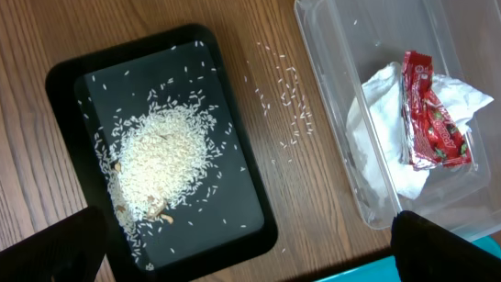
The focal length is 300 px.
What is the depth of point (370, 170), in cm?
36.1
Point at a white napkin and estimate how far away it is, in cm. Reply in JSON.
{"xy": [463, 99], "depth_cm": 34.3}
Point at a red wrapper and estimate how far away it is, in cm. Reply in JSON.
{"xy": [435, 144], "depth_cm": 33.2}
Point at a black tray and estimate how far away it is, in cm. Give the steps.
Pixel: (192, 250)
Endpoints: (80, 186), (245, 132)
Size in the image = √((245 - 80)² + (186 - 132)²) = 174 px
Actual size ≈ 19.3 cm
Distance from the camera = focal length × actual size / size in the image = 300 × 19.3 / 174 = 33.3 cm
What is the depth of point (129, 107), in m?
0.353
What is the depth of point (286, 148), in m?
0.378
